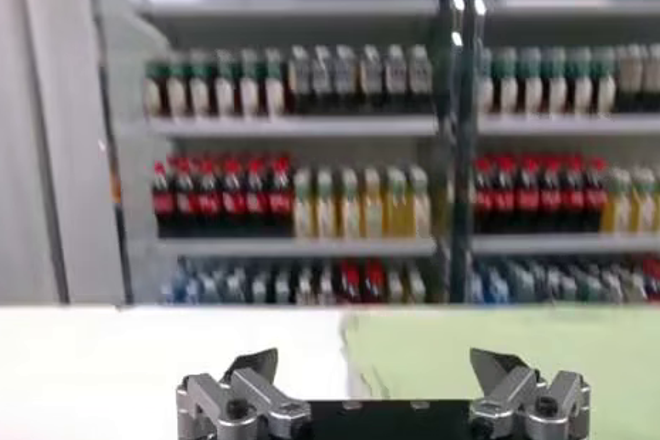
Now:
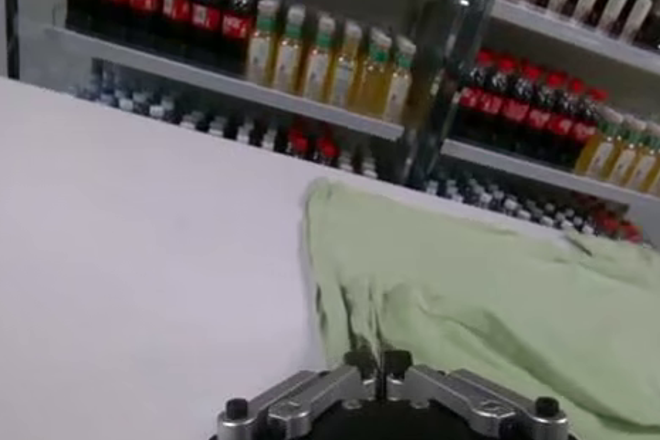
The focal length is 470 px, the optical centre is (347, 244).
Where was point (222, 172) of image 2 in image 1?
[294, 336]
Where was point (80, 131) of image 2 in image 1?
[198, 332]
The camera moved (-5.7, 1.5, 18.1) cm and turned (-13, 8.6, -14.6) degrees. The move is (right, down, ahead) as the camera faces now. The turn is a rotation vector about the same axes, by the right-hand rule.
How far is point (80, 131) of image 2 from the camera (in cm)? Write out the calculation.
In image 1: (198, 332)
Lens distortion: small
Corrected for the turn = (198, 332) rotated by (13, -8.6, 14.6) degrees = (113, 176)
Disparity in y = 176 - 131 = 45 px
Pixels from centre = 176 - 244 = -68 px
Depth = (focal length × move down - pixels from centre × move ahead) / disparity = (470 × 1.5 - (-68) × 18.1) / 45 = (705 - (-1230.8)) / 45 = 1935.8 / 45 = 43.0 cm
